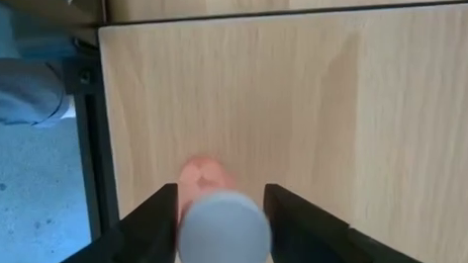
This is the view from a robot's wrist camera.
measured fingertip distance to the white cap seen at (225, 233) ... 0.9 in
